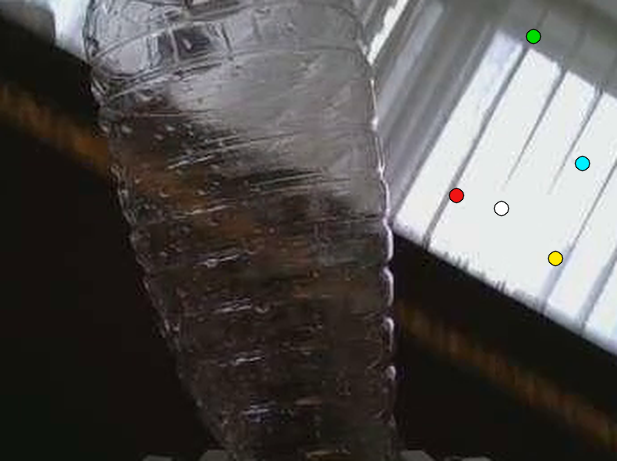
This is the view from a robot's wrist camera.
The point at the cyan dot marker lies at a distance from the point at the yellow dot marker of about 0.30 m.
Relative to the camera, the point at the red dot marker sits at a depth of 2.12 m.
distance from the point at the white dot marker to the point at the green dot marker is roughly 0.54 m
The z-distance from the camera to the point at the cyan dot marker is 2.20 m.
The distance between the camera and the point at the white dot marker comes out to 2.15 m.
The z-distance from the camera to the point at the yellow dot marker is 2.17 m.
